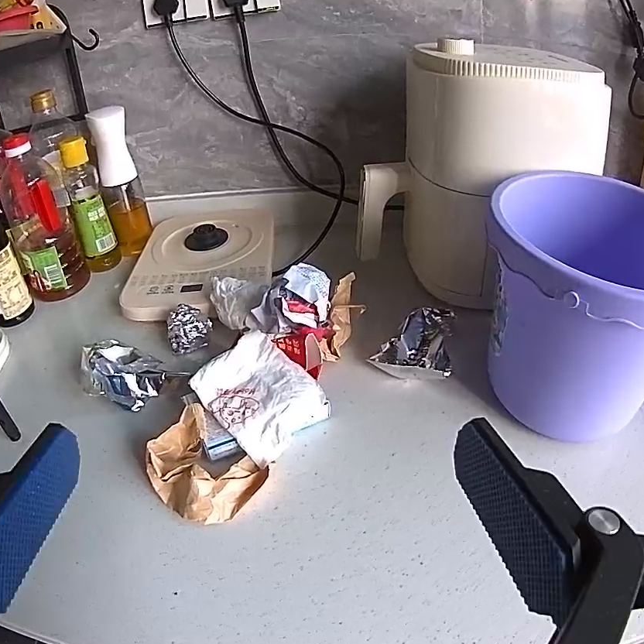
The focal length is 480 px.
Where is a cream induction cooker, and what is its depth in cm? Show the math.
Location: (200, 261)
Opposite edges: (130, 273), (273, 254)
Apparent span = √((273 − 130)² + (273 − 254)²) = 144 px
Actual span ≈ 17.5 cm
Depth = focal length × actual span / apparent span = 480 × 17.5 / 144 = 58.3 cm
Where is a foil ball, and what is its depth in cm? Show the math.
Location: (188, 327)
Opposite edges: (177, 306), (197, 349)
Apparent span = √((197 − 177)² + (349 − 306)²) = 47 px
Actual span ≈ 4.7 cm
Depth = focal length × actual span / apparent span = 480 × 4.7 / 47 = 48.0 cm
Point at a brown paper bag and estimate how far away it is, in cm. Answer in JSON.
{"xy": [200, 474], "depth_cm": 30.5}
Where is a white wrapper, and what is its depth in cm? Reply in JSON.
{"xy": [258, 396], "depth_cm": 36.0}
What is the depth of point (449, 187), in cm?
40.8
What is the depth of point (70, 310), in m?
0.56
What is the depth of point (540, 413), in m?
0.31
